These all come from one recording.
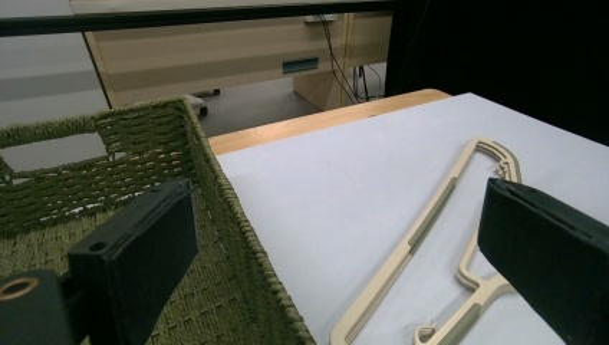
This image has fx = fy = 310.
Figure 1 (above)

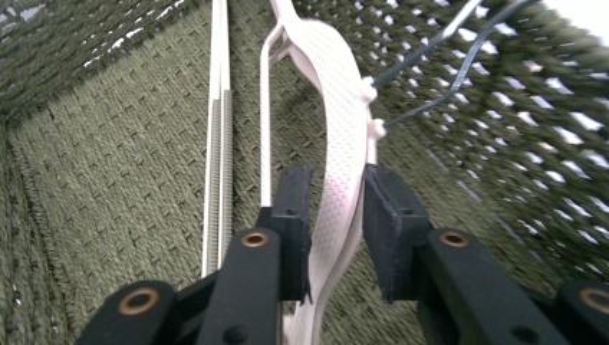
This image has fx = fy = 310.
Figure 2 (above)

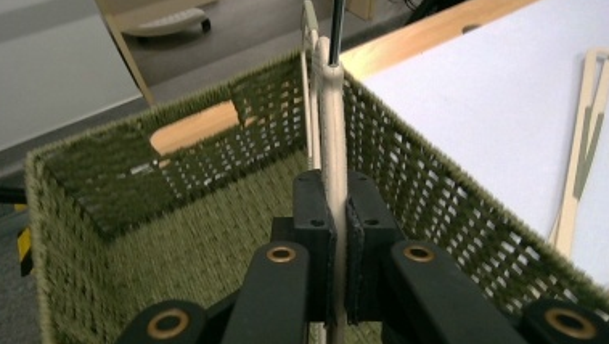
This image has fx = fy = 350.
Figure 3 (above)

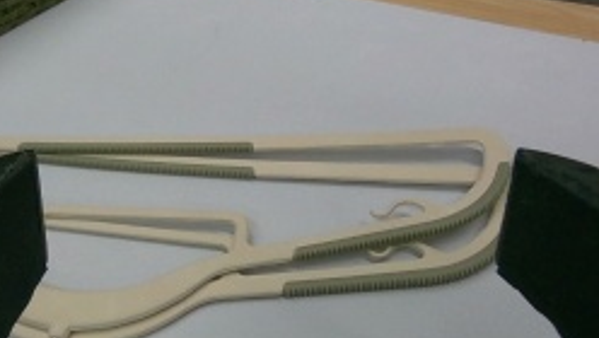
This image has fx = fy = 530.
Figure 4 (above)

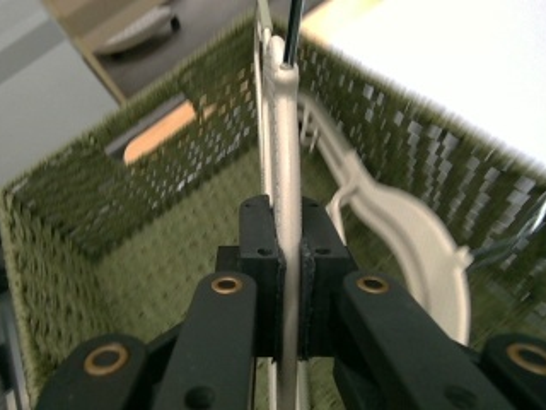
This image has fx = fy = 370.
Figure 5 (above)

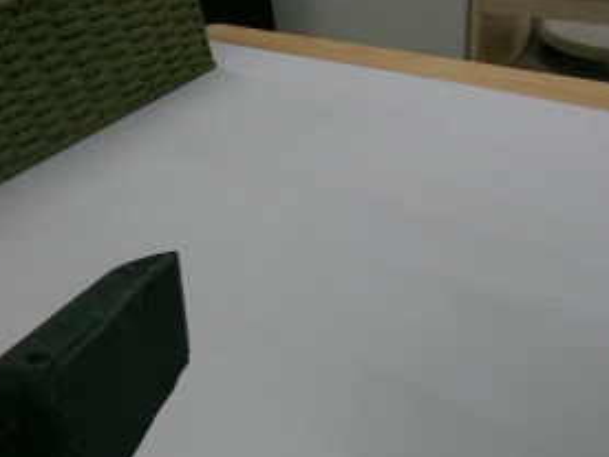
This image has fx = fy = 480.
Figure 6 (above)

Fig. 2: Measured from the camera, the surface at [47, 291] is 7.9in away.
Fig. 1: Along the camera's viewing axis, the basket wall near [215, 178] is 9.2in out.
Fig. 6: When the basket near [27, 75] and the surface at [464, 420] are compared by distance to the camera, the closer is the surface at [464, 420].
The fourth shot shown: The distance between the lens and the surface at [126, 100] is 13.8in.
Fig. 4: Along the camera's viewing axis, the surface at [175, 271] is 9.7in out.
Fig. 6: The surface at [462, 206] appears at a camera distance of 11.8in.
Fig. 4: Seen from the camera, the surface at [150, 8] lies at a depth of 17.6in.
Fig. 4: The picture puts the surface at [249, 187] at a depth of 11.4in.
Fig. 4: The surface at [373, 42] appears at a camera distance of 15.3in.
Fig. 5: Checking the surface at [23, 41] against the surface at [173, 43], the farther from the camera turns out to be the surface at [173, 43].
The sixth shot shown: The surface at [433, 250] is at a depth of 10.8in.
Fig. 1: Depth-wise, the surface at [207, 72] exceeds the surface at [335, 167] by 37.6in.
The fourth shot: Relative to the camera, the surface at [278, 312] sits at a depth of 9.2in.
